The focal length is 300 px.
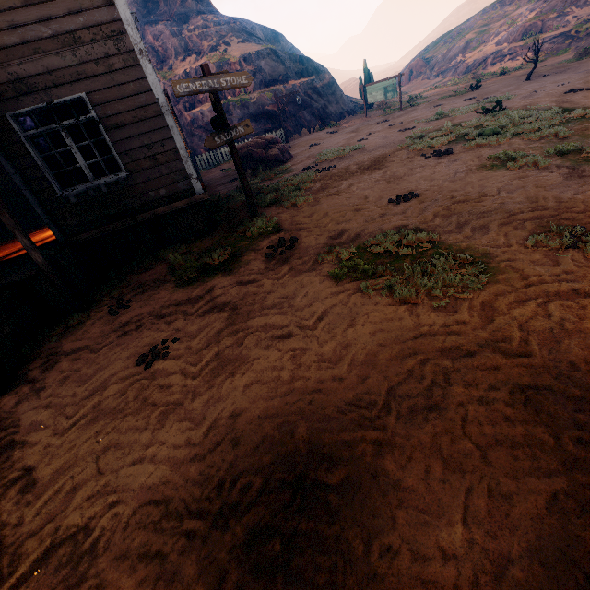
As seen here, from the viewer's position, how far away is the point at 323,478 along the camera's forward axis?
6.68 feet

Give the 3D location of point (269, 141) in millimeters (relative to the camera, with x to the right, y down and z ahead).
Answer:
(-1237, -7492, 14398)

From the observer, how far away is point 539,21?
1077 inches

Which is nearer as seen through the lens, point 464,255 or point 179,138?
point 464,255

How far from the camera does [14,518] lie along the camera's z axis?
7.79 ft

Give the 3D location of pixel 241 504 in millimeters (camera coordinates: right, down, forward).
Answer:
(-365, 1445, 2033)

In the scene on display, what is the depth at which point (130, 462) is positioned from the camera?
254cm

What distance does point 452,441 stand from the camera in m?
2.06

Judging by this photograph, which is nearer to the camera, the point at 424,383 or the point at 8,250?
the point at 424,383

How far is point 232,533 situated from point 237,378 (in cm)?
132

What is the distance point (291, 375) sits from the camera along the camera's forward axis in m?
2.90

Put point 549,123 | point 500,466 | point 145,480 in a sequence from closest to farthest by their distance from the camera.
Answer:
point 500,466, point 145,480, point 549,123

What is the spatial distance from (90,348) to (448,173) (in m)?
8.07

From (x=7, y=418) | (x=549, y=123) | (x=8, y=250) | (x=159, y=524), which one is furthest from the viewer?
(x=549, y=123)

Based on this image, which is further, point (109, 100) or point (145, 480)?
point (109, 100)

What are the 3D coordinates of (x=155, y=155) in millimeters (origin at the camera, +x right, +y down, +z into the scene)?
(-3013, -3013, 6363)

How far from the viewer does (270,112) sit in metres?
22.2

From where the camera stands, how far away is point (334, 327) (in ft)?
11.1

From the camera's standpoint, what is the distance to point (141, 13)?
35.1 metres

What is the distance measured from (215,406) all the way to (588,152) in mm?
8243

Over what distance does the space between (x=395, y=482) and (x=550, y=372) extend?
1.52 meters

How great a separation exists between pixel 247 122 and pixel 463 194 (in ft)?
15.9

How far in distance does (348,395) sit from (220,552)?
1390 millimetres
